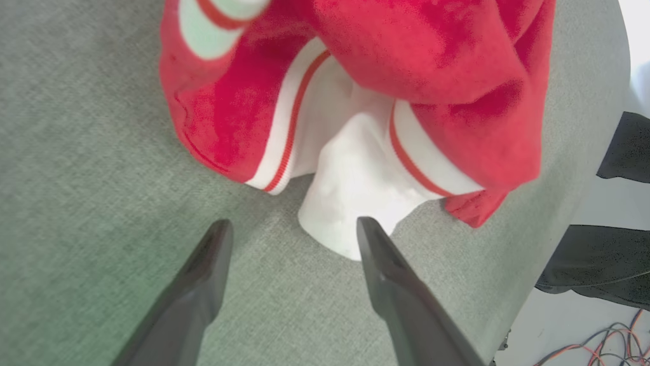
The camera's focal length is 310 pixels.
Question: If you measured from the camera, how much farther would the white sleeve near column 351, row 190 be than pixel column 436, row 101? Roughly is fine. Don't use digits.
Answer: Three centimetres

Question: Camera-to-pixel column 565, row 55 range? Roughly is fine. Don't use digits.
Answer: Twenty-nine centimetres

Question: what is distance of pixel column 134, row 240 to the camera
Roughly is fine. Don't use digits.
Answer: Twelve centimetres

